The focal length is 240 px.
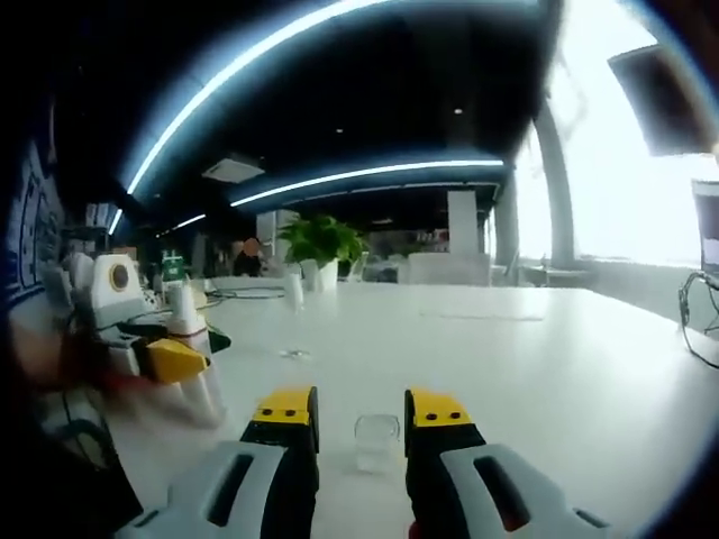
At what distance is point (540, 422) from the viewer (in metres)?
0.134

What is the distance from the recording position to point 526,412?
0.506 feet

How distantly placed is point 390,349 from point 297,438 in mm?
290

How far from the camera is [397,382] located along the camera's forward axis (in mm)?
243

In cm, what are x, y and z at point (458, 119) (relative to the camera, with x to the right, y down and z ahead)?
(117.8, -209.0, 247.5)

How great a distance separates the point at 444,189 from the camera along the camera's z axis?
4949mm

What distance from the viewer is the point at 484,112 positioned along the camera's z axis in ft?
7.414

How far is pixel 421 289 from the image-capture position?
39.19 inches

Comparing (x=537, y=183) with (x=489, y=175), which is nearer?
(x=537, y=183)

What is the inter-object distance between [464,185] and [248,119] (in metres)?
4.281

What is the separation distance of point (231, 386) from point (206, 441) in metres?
0.095

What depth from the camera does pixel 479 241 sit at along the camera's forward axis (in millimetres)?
4917

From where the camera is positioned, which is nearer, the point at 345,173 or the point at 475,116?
the point at 475,116

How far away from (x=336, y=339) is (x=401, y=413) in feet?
0.718

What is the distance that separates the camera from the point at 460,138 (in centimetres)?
291.3

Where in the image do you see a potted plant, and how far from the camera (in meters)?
(320,241), 0.891 meters

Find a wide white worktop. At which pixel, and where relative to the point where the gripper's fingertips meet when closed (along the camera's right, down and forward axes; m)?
(539,359), offset (0.221, 0.056, 0.124)

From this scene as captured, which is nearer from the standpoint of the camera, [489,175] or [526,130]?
[526,130]

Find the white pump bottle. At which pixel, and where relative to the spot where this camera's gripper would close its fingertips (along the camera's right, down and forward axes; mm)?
[201, 398], offset (-140, 37, 5)

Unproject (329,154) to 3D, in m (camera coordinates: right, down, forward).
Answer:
(-0.629, -1.970, 3.400)

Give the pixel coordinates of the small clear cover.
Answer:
(376, 442)
